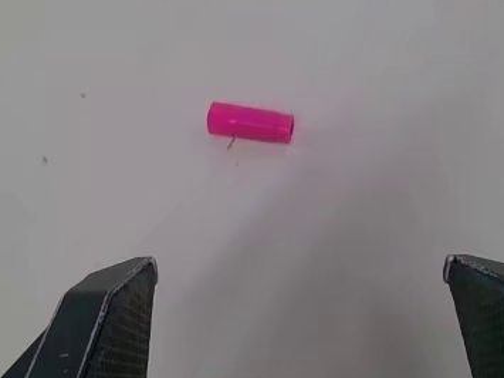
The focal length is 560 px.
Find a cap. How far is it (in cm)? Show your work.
Position in the image: (250, 124)
Edge pixels: (207, 116), (291, 128)
Span in the image = sqrt((291 - 207)^2 + (128 - 116)^2) = 85 px
Physical span ≈ 2.8 cm
Distance = focal length * physical span / span in the image = 560 * 2.8 / 85 = 18.4 cm
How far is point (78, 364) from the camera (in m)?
0.064
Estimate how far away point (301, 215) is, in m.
0.171
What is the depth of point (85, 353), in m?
0.066
